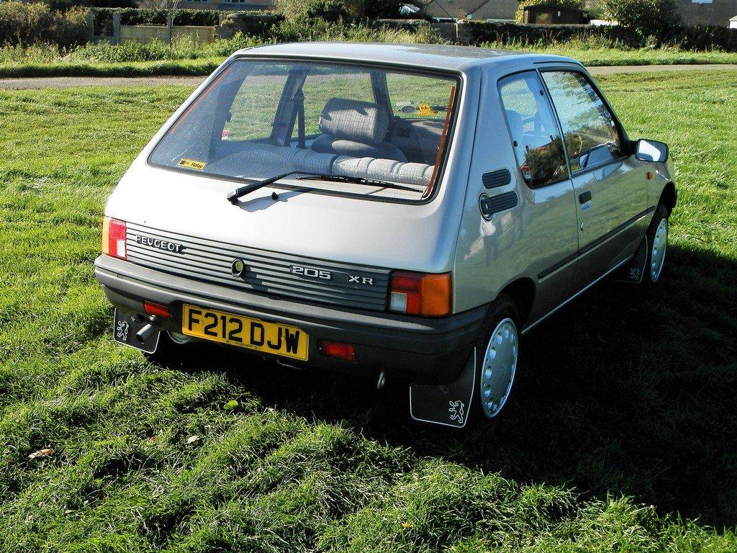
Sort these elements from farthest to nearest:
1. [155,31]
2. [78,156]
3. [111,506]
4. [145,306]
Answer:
[155,31], [78,156], [145,306], [111,506]

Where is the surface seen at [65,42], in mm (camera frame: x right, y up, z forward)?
(-10233, 7902, 27469)

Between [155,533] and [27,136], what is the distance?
9.19 m

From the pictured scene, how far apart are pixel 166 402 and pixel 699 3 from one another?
66.2 meters

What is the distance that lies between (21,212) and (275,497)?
4.93 m

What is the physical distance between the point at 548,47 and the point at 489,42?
3386 mm

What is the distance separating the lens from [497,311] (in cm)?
376

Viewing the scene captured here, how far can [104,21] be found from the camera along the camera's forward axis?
3291 cm

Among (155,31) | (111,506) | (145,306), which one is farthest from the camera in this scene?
(155,31)

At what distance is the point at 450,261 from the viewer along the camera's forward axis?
335cm

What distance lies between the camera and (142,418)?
3910mm

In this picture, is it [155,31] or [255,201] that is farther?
[155,31]

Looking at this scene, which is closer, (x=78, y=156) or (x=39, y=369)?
(x=39, y=369)

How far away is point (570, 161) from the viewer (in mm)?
4559

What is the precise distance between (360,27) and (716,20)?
41.6m

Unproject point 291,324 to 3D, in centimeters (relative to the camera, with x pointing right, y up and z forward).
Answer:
(-33, -20, 347)

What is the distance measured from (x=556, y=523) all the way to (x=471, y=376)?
0.72 meters

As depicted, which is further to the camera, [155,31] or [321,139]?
[155,31]

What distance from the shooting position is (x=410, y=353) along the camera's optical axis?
11.0 ft

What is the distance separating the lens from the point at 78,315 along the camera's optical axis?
197 inches

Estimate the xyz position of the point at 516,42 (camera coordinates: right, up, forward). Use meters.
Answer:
(6.18, 9.76, 34.03)

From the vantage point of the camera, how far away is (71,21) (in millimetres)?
28781

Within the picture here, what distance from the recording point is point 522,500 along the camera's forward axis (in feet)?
11.1
